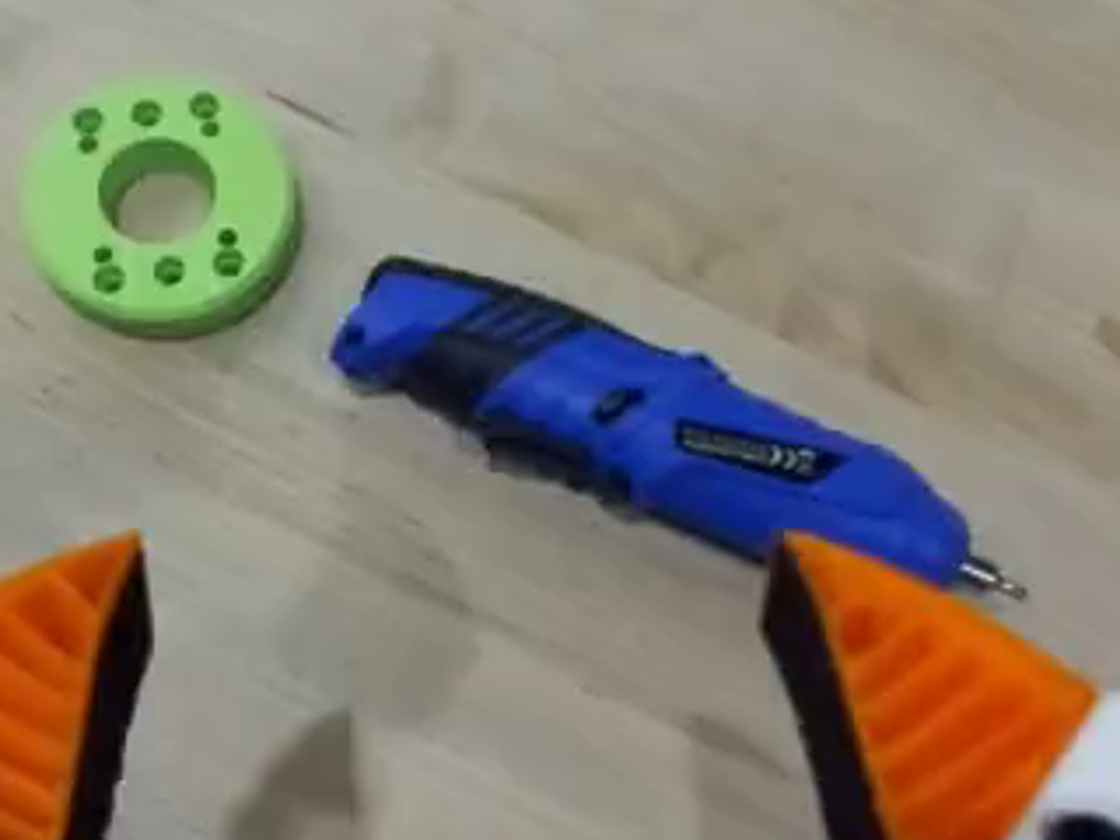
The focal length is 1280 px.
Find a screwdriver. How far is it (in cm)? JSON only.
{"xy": [645, 439], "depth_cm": 38.6}
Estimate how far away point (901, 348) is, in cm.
44.3
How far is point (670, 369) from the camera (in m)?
0.39
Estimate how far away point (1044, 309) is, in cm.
45.0
